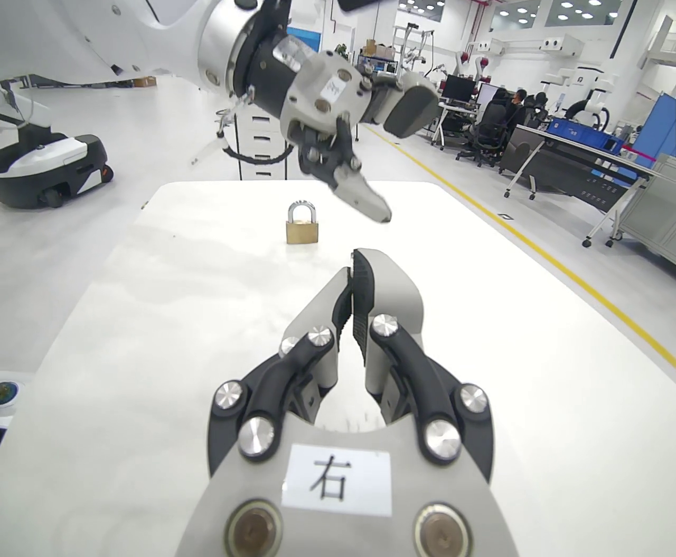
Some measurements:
- Under 10 cm from the camera, the spot at pixel <485, 303>?
= no
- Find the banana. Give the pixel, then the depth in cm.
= no banana in view
- How much farther from the camera is the small brass padlock at <302, 225> than the spot at pixel <587, 375>? Give it in cm. Leave out the unit.
= 12.1
